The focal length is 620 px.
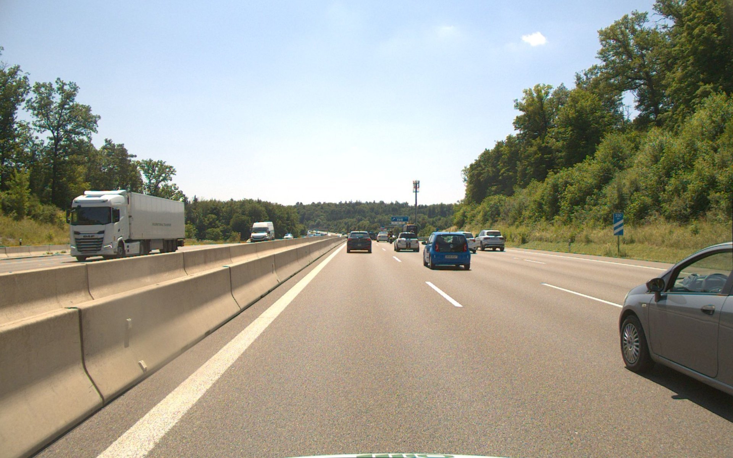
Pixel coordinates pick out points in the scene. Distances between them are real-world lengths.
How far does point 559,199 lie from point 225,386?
64.9m

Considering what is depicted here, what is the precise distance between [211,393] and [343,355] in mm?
2064

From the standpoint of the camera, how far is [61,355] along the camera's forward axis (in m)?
4.81

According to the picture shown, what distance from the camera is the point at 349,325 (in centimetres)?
998

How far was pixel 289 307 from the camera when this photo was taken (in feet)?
40.2

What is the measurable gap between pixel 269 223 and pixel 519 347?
67.3 metres

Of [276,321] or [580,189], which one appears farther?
[580,189]

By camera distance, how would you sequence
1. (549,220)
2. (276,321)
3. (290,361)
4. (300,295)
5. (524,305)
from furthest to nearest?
(549,220), (300,295), (524,305), (276,321), (290,361)

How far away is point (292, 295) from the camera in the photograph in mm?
14475

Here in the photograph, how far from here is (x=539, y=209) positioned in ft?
243

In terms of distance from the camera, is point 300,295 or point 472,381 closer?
point 472,381

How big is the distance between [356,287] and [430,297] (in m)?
2.88

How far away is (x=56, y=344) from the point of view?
15.7 ft

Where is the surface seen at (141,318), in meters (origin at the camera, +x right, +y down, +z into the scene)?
(-2.45, 0.94, 6.54)

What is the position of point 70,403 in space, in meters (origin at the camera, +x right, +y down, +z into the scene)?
(-2.30, 1.30, 4.70)

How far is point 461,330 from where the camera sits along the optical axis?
9584mm

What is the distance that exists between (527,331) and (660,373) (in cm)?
290

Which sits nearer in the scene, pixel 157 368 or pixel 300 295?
pixel 157 368

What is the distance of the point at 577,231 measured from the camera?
5611cm

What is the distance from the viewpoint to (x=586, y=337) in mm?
9028

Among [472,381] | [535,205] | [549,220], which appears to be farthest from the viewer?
[535,205]

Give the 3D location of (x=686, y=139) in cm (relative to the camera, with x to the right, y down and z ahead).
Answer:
(2289, -599, 4499)

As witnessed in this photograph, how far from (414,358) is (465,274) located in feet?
47.4
